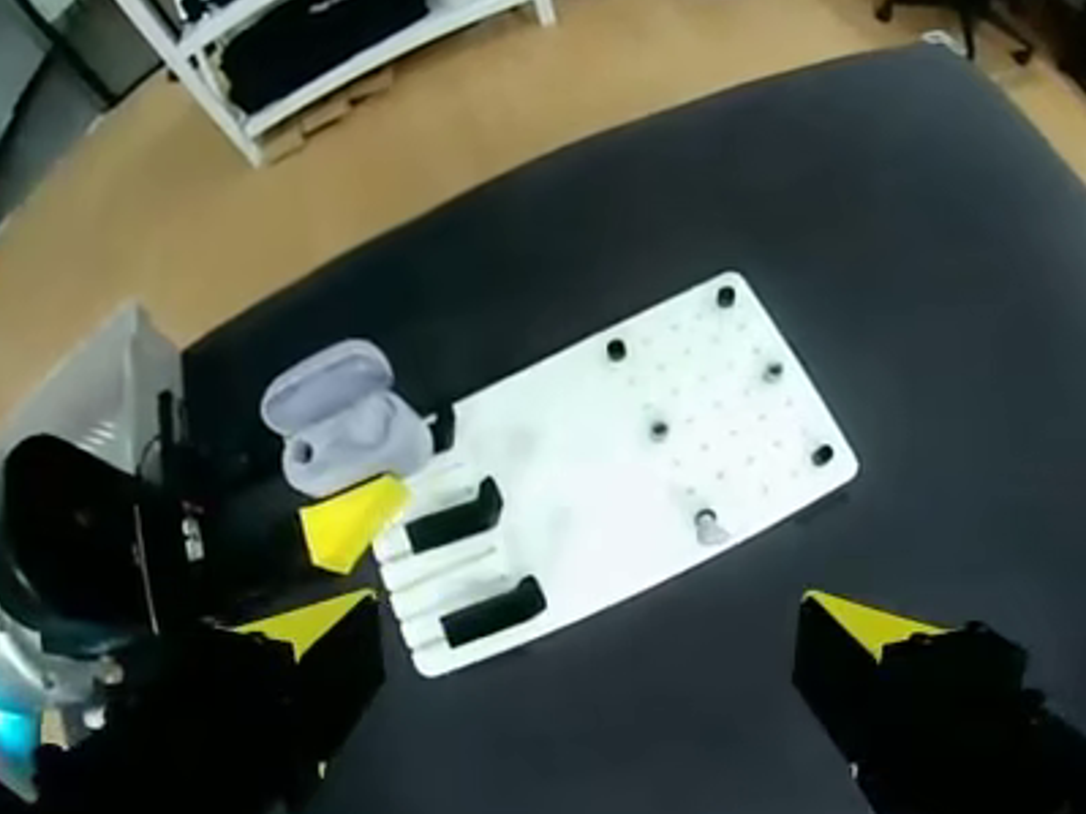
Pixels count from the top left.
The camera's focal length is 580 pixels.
the white stand board width estimate:
159mm
larger camera distance the lavender earbud case or the white stand board:
The white stand board
line length the white stand board at (733,349) to the lavender earbud case at (344,417):
251mm
